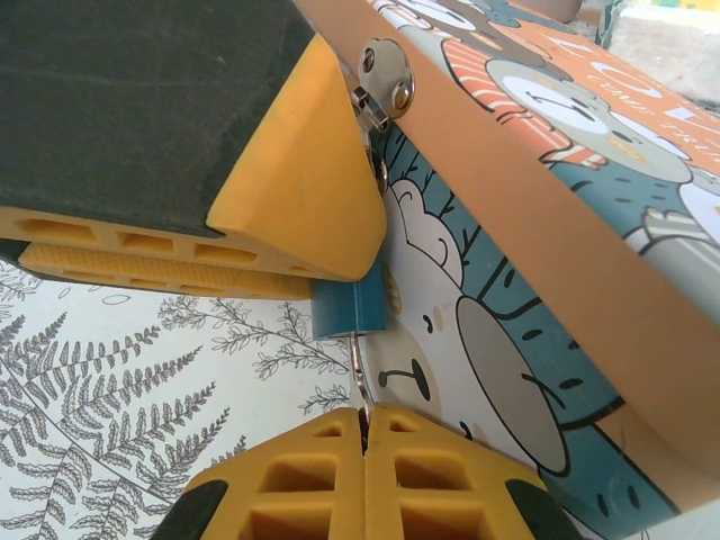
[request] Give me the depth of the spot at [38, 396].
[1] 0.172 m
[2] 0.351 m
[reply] [1] 0.172 m
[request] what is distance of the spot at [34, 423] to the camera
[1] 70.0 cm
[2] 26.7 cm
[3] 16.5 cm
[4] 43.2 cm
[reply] [3] 16.5 cm
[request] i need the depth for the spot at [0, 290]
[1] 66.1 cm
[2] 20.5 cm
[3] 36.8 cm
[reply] [2] 20.5 cm
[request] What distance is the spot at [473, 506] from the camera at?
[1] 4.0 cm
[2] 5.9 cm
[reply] [2] 5.9 cm
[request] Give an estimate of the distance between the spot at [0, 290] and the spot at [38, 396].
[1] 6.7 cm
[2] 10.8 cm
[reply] [1] 6.7 cm
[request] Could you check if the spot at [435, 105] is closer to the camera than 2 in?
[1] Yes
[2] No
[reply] [2] No
